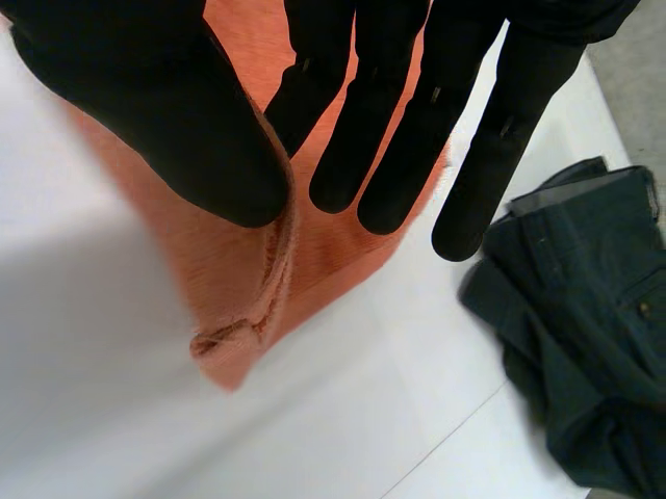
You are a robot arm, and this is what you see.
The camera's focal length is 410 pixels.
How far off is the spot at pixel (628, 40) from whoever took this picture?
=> 21.4 inches
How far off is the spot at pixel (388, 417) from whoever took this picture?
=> 10.0 inches
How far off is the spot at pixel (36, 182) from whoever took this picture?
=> 7.0 inches
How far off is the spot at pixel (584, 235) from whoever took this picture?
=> 13.5 inches
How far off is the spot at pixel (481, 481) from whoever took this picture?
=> 11.2 inches
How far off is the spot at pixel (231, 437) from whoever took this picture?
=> 7.9 inches
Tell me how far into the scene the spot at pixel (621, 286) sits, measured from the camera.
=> 14.0 inches
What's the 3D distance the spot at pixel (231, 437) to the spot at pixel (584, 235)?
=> 12.5 inches
